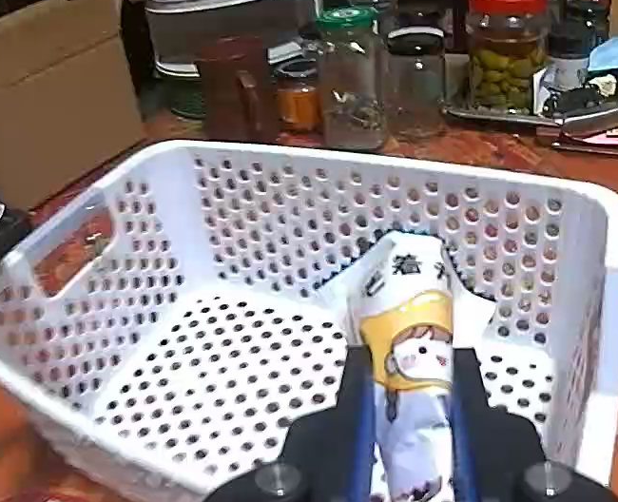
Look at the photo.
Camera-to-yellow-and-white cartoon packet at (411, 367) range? That's 116 mm.
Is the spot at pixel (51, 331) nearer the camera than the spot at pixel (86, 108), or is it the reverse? The spot at pixel (51, 331) is closest.
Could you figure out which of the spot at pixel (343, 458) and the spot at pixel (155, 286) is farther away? The spot at pixel (155, 286) is more distant.
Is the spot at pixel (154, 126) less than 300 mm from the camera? no
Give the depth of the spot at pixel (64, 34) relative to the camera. Around 579 mm.
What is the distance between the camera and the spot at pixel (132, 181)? 376 mm.
